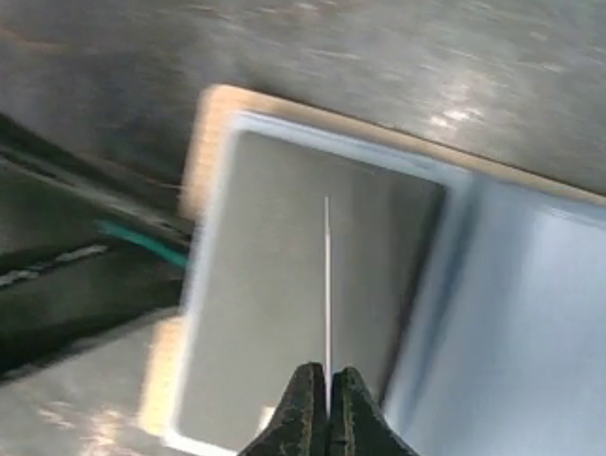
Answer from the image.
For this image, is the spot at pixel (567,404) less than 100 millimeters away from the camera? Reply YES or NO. NO.
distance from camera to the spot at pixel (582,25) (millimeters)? It's about 167 millimeters away.
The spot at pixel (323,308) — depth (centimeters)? The depth is 18.7 centimeters.
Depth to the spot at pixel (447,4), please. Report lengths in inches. I'd estimate 7.1 inches.
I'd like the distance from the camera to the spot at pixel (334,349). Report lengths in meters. I'd say 0.188 meters.
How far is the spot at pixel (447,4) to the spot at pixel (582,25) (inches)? Somewhere around 1.3 inches.
